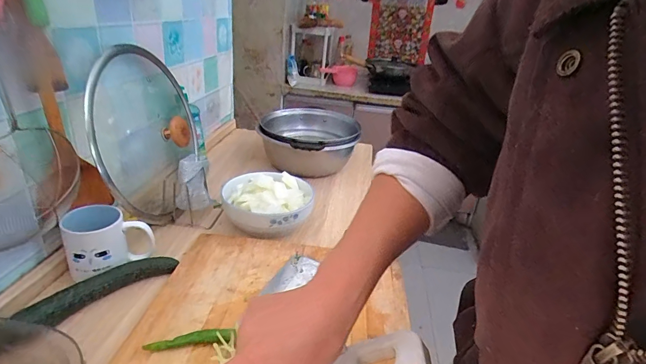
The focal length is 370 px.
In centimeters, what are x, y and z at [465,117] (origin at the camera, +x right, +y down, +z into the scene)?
(11.7, -5.3, 30.0)

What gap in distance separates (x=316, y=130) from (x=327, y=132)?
0.04 metres

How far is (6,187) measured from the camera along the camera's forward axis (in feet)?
1.48

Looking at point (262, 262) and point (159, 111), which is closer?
point (262, 262)

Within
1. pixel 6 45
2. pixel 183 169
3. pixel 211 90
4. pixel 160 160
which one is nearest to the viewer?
pixel 6 45

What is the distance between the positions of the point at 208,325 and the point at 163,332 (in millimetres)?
55

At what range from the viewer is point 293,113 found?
1.05 m

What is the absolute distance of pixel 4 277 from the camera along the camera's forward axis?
48.4cm

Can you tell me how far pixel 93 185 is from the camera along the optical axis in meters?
0.61

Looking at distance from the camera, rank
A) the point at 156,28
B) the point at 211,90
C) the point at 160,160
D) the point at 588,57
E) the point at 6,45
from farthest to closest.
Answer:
the point at 211,90 > the point at 160,160 > the point at 156,28 > the point at 6,45 > the point at 588,57

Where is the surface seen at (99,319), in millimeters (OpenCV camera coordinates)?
(-300, 184, 492)

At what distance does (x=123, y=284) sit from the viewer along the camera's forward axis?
1.761ft

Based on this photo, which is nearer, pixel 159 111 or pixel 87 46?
pixel 87 46

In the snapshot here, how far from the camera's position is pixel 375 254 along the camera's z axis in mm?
289

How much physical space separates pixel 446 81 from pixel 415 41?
6.561 ft

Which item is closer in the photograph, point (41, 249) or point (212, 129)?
point (41, 249)

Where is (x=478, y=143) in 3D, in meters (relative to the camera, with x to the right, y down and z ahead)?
(0.134, -0.034, 0.316)

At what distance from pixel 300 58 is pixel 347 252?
1.90 m

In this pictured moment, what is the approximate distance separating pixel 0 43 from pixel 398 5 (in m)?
2.03

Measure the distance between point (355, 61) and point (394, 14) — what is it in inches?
13.47

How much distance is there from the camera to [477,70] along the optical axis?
0.27m

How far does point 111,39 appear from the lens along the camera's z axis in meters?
0.62

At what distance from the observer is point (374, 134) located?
190.4 cm
